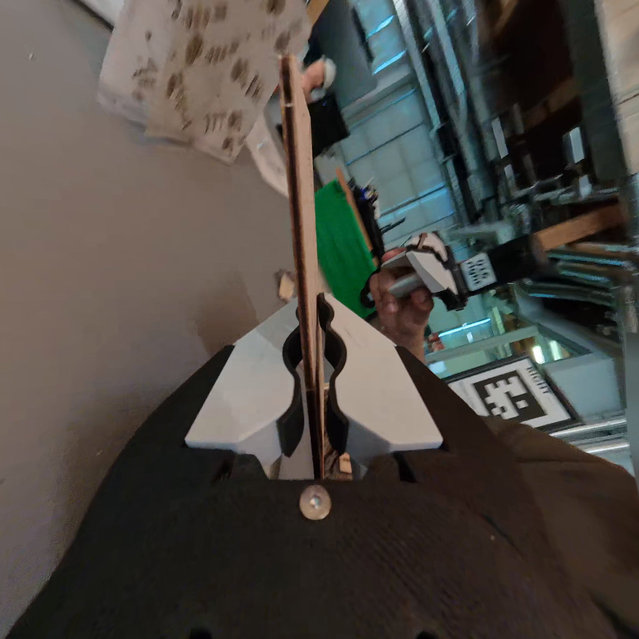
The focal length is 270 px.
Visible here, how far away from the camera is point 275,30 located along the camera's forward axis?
249mm

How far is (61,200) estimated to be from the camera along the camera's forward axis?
13.4 centimetres

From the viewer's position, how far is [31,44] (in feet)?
0.488

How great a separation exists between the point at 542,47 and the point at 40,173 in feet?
16.798

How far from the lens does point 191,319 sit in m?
0.183

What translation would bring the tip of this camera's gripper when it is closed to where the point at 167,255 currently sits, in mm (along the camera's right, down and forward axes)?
(-105, -30, 33)

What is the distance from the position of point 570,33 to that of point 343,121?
5.927 ft

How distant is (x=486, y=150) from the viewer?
4142mm

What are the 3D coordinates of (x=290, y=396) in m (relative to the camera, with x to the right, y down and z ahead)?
(-0.008, 0.022, 0.076)

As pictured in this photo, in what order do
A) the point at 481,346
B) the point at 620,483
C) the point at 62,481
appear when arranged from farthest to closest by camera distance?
the point at 481,346 > the point at 620,483 > the point at 62,481

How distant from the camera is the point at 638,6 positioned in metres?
1.652

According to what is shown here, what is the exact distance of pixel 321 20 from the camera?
15.675 ft

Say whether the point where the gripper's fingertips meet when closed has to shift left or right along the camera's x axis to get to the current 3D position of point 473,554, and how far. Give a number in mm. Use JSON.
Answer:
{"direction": "right", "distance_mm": 25}

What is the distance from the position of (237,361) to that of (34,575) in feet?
0.304

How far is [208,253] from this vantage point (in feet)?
0.762

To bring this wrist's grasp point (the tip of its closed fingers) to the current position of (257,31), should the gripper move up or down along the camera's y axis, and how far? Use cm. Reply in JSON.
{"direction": "up", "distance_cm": 23.6}

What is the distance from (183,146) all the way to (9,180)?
17.2 cm

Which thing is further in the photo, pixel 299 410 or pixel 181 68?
pixel 181 68

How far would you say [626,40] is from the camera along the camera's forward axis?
170.3 cm

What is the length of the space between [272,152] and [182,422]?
24.24 inches

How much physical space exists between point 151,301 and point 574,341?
4.064 metres

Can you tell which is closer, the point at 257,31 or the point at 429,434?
the point at 429,434

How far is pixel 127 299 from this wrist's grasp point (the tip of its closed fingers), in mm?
104

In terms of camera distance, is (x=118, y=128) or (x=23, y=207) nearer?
(x=23, y=207)

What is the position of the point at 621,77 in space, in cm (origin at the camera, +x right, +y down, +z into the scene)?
(197.7, -158.5, 175.7)

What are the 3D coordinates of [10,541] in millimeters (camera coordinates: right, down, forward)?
(-96, 69, 83)

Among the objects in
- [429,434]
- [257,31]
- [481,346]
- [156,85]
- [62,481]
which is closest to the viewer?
[429,434]
